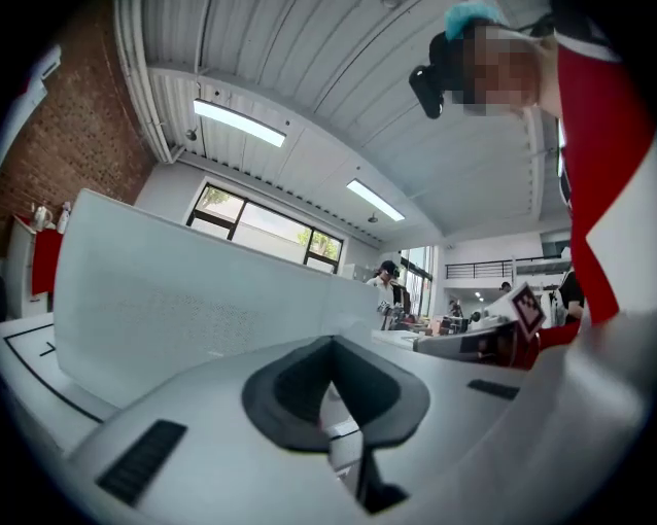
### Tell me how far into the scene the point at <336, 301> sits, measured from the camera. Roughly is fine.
21 centimeters

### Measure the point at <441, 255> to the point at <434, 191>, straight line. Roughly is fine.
497 centimeters

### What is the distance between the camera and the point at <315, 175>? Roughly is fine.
241 centimeters

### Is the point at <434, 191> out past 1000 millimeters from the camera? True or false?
true

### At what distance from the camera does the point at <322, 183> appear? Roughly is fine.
258 centimeters

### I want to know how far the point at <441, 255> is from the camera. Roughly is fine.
582 centimeters

